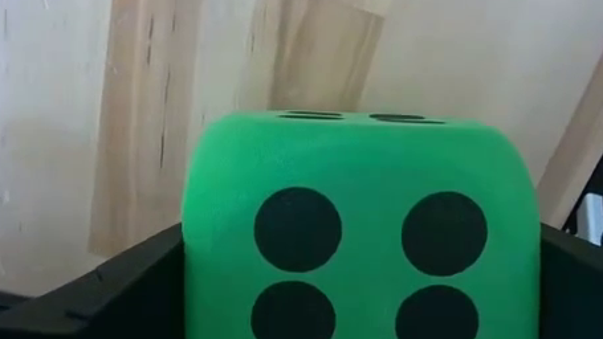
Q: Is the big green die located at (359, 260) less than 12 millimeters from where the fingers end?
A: no
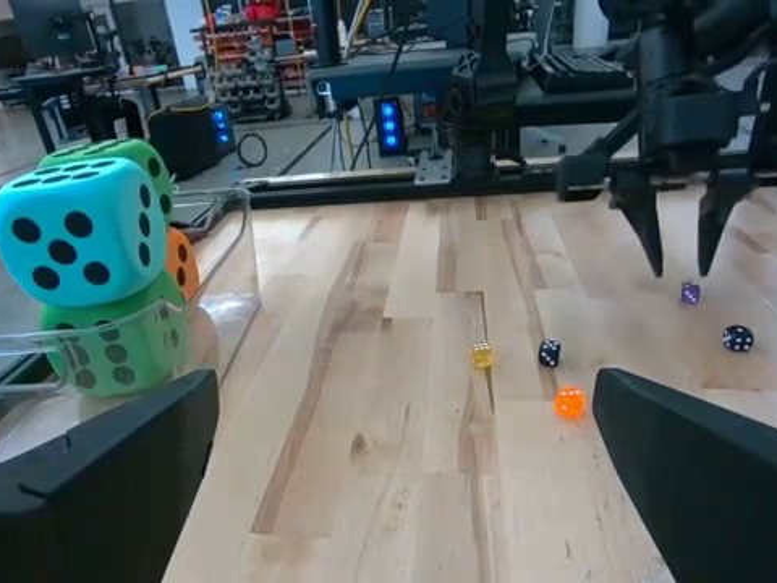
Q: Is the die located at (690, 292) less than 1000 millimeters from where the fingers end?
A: yes
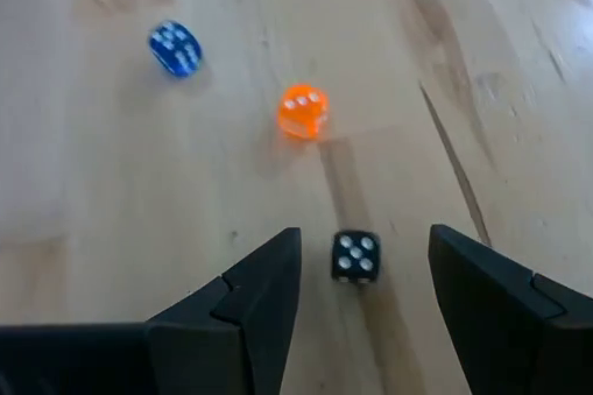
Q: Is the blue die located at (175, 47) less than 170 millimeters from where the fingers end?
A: yes
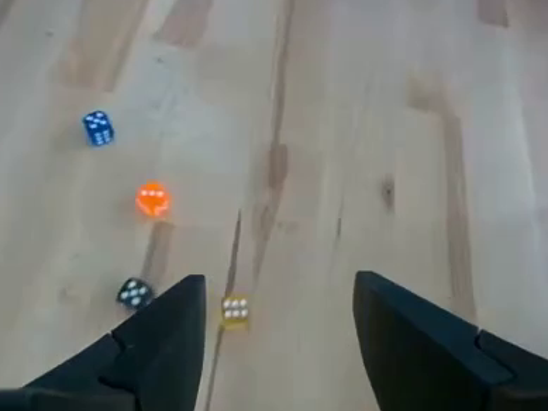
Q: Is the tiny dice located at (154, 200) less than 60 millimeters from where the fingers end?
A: no
